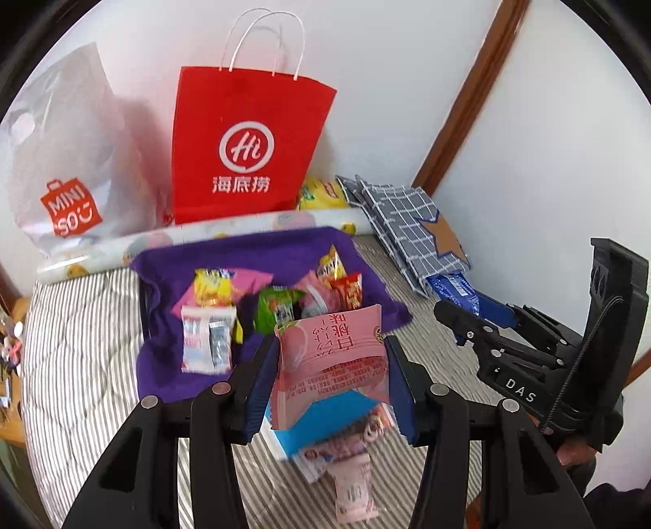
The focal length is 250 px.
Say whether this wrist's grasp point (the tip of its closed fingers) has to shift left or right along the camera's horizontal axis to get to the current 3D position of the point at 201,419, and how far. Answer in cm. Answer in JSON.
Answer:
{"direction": "left", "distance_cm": 3.7}

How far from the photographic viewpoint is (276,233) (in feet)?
1.30

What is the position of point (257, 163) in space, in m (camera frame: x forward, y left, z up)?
(0.352, 0.114, 0.178)

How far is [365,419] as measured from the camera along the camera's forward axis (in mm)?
246

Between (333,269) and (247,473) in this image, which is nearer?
(247,473)

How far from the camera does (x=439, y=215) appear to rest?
625 millimetres

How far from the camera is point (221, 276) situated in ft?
0.86

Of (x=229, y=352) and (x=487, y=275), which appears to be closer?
(x=229, y=352)

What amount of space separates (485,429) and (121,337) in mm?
350

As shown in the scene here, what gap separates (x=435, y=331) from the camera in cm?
40.4

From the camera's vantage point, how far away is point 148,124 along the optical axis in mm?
278

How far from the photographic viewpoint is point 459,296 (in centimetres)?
18.2

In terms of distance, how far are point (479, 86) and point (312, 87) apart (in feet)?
1.79

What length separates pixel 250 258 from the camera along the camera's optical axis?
1.240ft

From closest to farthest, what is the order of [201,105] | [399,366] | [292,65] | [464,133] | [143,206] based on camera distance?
[399,366] < [201,105] < [143,206] < [292,65] < [464,133]

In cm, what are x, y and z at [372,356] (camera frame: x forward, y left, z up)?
(10.4, -1.8, -3.4)

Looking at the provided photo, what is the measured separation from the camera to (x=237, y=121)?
28.5cm

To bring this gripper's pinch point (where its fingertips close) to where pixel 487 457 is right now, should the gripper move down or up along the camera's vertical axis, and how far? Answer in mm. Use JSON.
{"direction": "down", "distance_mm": 21}

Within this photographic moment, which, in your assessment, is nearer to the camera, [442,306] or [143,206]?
[442,306]

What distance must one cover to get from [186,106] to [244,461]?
0.42m

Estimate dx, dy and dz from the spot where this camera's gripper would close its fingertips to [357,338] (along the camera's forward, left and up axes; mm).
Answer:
(-20, -12, 7)

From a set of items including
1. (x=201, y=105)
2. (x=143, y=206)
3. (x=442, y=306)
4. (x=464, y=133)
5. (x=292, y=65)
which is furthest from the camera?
(x=464, y=133)

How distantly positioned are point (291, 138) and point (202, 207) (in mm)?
180

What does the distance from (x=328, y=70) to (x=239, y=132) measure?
0.24 m

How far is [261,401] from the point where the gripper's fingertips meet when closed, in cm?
5.7

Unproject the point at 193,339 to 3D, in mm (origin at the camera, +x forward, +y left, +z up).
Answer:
(231, 144, -66)

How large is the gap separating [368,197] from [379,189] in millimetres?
117
